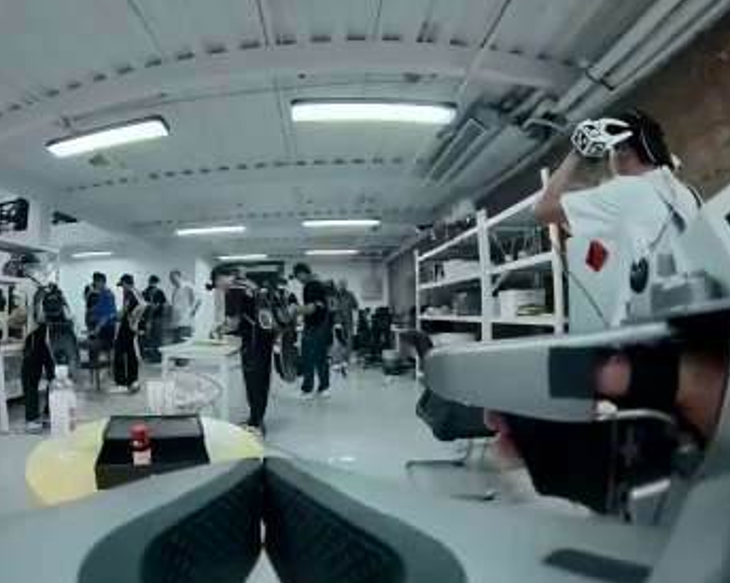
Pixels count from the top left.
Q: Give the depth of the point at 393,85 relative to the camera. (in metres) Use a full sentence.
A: Along the camera's viewing axis, the point at 393,85 is 2.48 meters out.
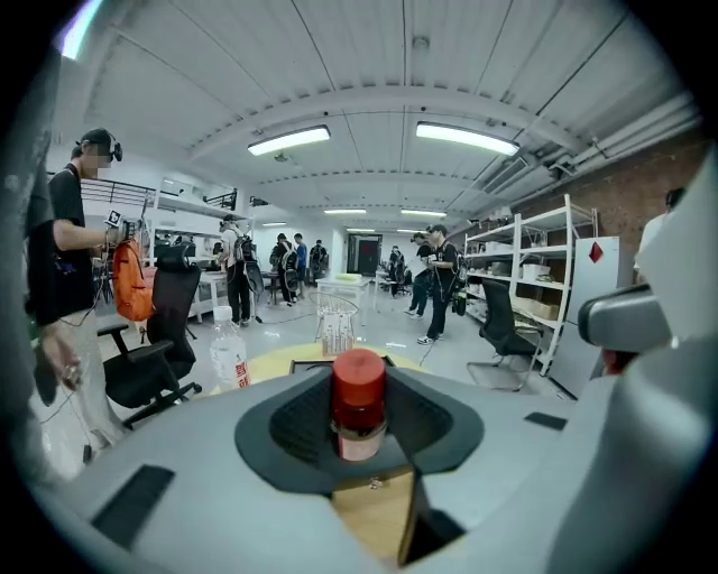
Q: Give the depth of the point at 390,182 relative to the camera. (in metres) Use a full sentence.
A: Along the camera's viewing axis, the point at 390,182 is 3.09 meters out.
